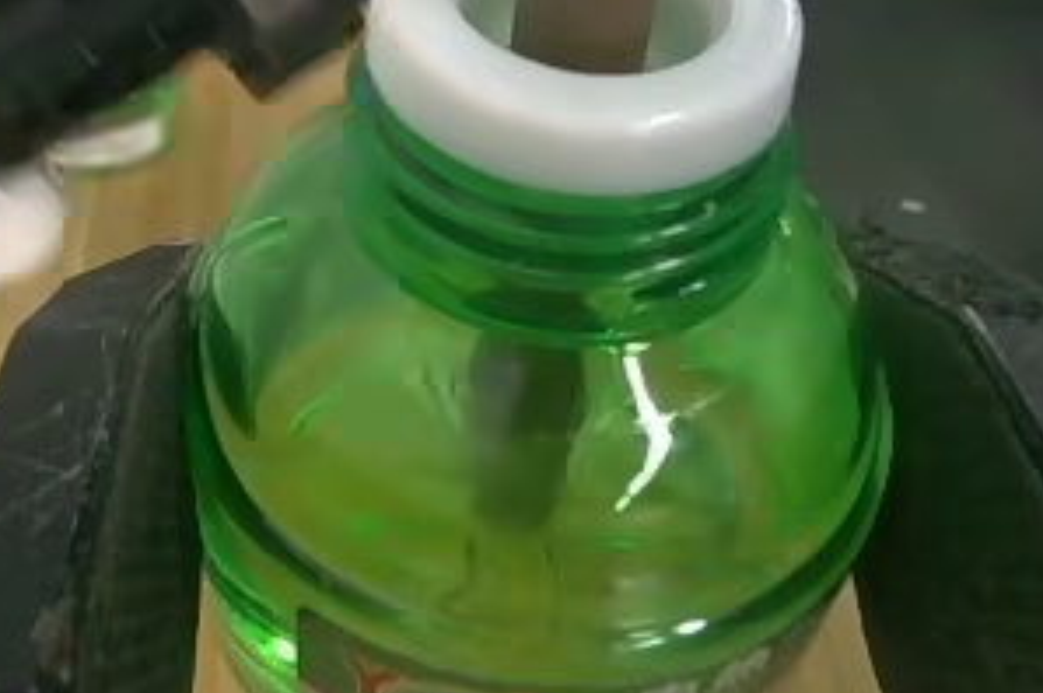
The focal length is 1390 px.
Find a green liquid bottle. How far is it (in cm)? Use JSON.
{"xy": [544, 407], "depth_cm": 7.2}
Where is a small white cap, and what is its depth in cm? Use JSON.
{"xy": [684, 124], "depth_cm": 6.4}
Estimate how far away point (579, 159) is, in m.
0.065
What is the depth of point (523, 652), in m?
0.075
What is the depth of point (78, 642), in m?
0.060
